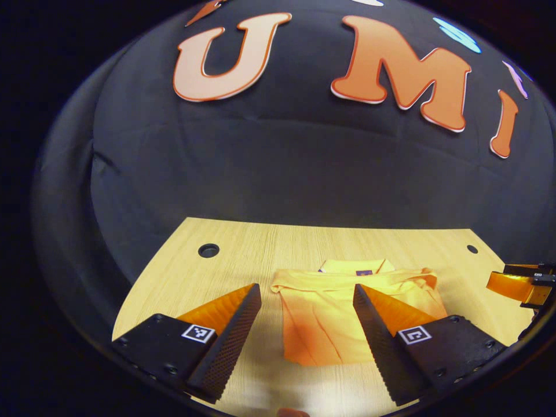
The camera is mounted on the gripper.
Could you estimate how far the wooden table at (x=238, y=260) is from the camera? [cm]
38.0 centimeters.
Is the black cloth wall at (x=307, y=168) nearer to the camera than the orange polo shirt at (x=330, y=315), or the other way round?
The orange polo shirt.
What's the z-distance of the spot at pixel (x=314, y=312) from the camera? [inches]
10.1 inches.
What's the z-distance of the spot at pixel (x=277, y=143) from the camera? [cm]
37.2 centimeters.
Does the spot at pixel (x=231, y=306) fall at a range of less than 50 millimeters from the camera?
Nope.
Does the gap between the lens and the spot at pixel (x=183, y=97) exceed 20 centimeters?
Yep.
